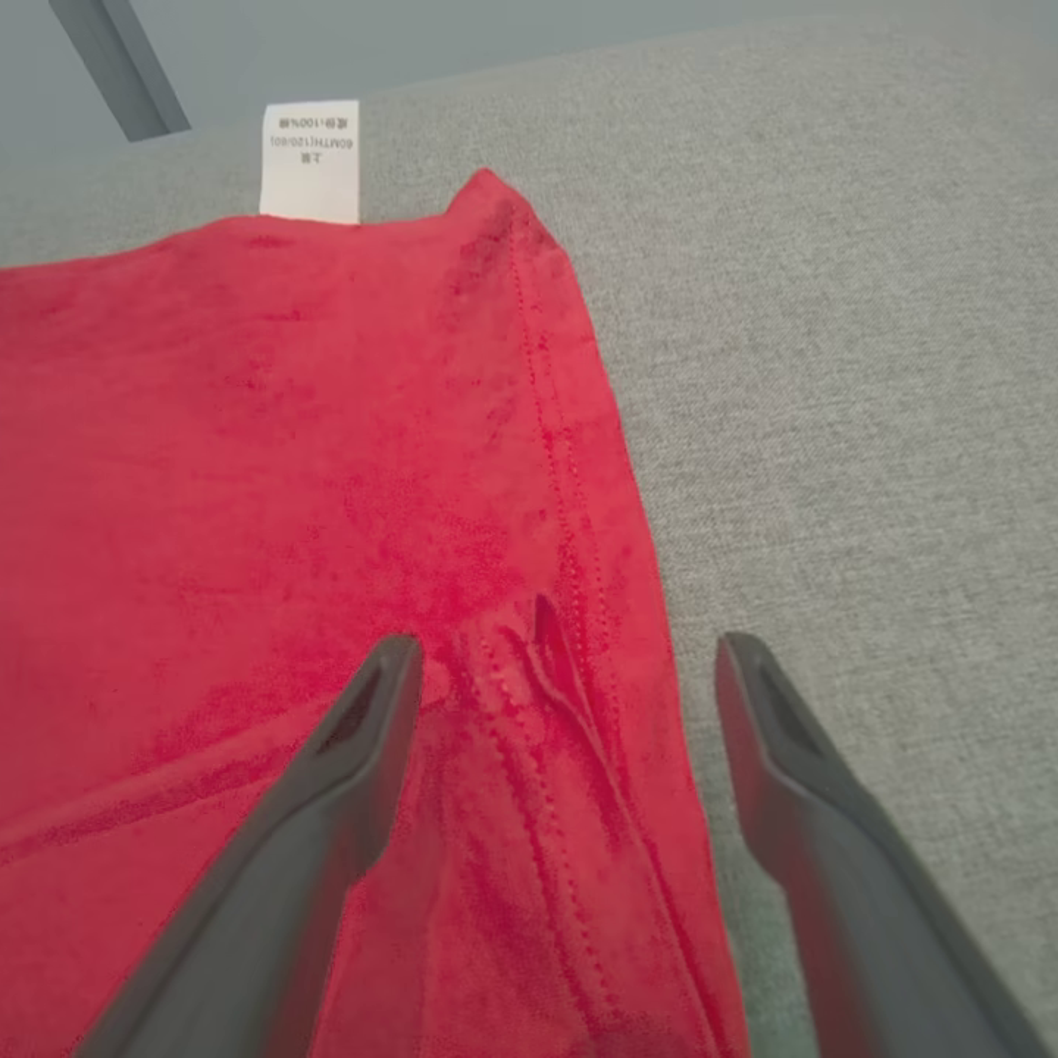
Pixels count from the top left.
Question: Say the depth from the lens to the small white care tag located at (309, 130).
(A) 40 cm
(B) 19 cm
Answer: B

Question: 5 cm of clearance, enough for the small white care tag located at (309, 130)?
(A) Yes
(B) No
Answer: A

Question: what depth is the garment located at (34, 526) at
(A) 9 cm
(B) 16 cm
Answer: B

